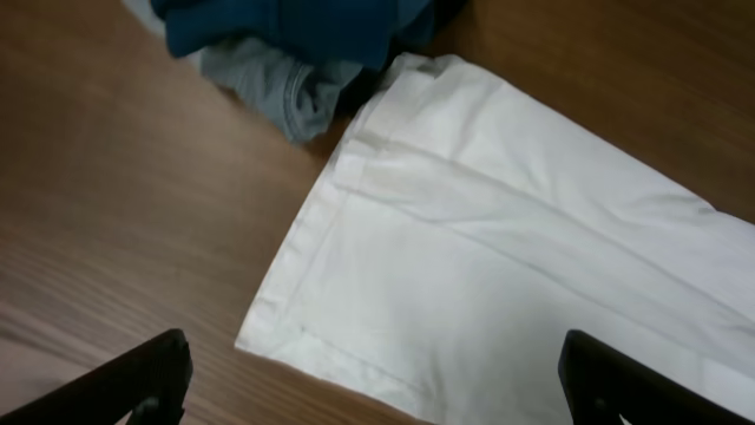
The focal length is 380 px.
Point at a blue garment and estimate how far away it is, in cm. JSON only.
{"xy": [323, 30], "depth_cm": 22.3}
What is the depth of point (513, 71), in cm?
34.9
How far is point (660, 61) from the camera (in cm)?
35.8
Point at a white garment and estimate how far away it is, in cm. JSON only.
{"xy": [488, 235], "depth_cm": 35.1}
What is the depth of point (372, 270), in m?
0.344
